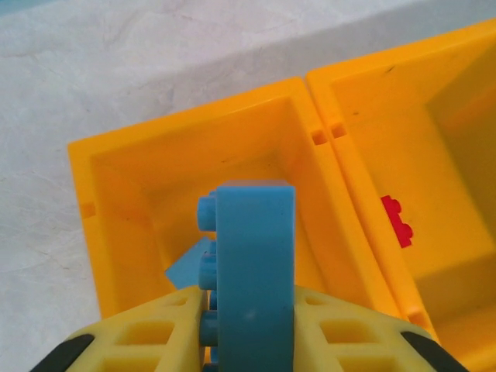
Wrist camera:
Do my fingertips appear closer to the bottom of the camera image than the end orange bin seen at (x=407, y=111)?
Yes.
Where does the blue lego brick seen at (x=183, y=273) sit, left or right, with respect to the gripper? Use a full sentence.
To center on the blue lego brick seen at (x=183, y=273), the arm must translate left.
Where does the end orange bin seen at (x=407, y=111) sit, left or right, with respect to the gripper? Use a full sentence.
To center on the end orange bin seen at (x=407, y=111), the arm must translate right.
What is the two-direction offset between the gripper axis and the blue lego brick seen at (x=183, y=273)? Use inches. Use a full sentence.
In the gripper's frame, pointing the fingers straight at the blue lego brick seen at (x=183, y=273) calls for a shift of 1.4 inches to the left and 1.9 inches down.
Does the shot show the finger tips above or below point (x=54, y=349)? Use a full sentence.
In the shot, the finger tips are above point (x=54, y=349).
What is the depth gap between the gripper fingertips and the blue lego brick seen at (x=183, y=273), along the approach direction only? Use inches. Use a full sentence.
The along-axis distance from the fingertips to the blue lego brick seen at (x=183, y=273) works out to 2.6 inches.
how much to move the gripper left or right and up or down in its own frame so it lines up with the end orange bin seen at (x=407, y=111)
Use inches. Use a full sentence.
The in-plane displacement from the gripper axis to the end orange bin seen at (x=407, y=111) amounts to 4.7 inches to the right and 1.0 inches up.
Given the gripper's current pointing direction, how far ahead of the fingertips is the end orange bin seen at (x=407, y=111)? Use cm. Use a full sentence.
Measured along the approach axis, the fingertips are short of the end orange bin seen at (x=407, y=111) by 15.4 centimetres.
